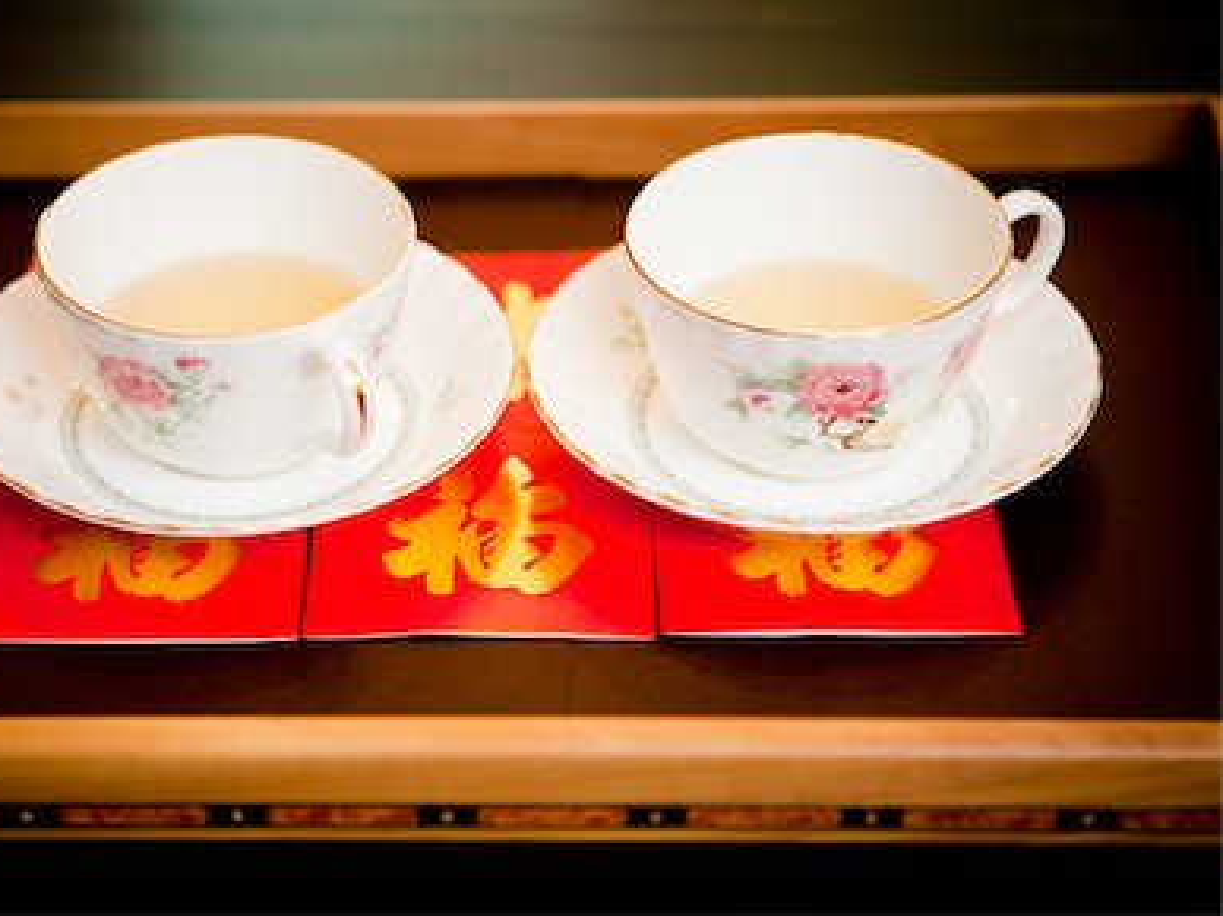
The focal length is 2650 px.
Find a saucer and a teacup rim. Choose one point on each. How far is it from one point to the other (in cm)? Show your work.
Saucer: at (902, 494), depth ~ 66.9 cm
Teacup rim: at (826, 333), depth ~ 65.0 cm
Offset across the image ~ 4.5 cm
Depth offset = 66.9 - 65.0 = 1.9 cm
Total distance = sqrt(offset across the image**2 + depth offset**2) = sqrt(4.5**2 + 1.9**2) = 4.9 cm
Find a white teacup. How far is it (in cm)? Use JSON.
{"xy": [823, 292], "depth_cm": 70.8}
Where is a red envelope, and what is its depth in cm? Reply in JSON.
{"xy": [494, 529], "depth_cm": 68.2}
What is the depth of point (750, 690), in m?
0.64
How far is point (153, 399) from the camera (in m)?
0.66
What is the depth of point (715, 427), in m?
0.67
